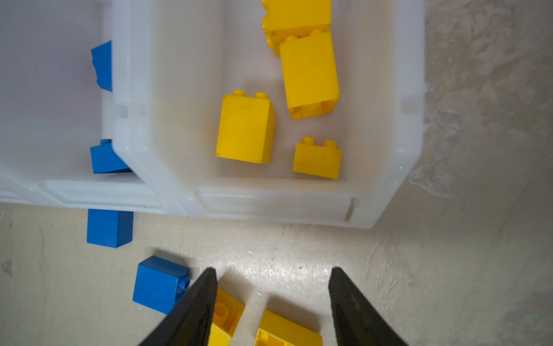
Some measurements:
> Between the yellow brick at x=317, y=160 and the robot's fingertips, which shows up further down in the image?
The robot's fingertips
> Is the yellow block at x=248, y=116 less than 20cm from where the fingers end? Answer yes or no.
Yes
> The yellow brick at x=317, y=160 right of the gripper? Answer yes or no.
Yes
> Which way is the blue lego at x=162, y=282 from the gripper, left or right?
left
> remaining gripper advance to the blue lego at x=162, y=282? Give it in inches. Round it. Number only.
2
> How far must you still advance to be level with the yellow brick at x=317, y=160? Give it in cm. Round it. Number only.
6
